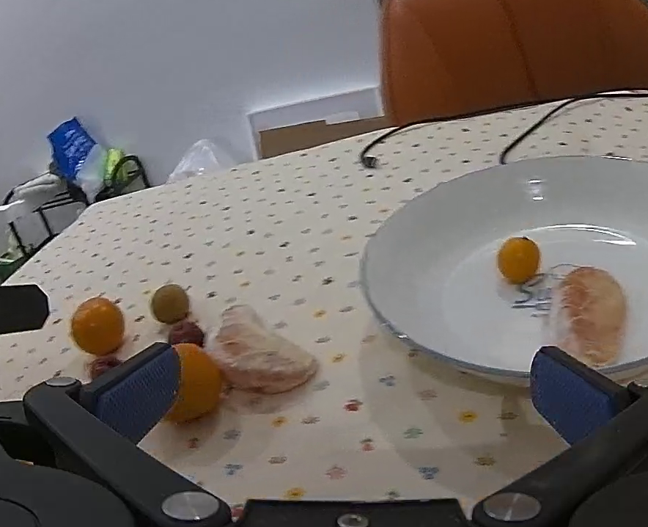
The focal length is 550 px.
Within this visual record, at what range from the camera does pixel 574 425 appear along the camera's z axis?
0.103 meters

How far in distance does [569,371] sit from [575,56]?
0.724 m

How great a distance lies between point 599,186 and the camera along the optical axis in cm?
31.3

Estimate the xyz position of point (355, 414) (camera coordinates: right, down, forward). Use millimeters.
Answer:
(14, 70, 247)

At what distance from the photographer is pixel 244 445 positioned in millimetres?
249

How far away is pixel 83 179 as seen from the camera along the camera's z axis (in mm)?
1828

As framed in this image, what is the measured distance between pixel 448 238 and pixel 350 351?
0.096 meters

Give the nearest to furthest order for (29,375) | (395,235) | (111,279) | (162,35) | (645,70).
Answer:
(395,235) < (29,375) < (111,279) < (645,70) < (162,35)

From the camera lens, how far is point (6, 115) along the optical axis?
1990 millimetres

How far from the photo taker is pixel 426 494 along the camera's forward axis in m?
0.198

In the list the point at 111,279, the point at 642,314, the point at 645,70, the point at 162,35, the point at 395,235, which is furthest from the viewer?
the point at 162,35

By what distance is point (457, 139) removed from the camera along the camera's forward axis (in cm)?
52.6

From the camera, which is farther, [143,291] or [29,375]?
[143,291]

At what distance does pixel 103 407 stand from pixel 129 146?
206.0 centimetres

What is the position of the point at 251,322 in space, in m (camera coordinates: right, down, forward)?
(-0.042, 0.034, 0.317)

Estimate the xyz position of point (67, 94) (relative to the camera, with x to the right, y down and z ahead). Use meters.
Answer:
(-1.014, -0.639, 1.904)

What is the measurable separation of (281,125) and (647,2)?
1314mm

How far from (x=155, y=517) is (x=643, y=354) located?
0.222m

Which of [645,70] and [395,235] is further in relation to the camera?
[645,70]

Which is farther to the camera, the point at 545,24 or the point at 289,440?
the point at 545,24

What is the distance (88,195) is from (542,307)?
1.894 meters

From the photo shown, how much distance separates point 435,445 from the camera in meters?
0.219

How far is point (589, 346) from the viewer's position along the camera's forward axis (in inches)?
8.40
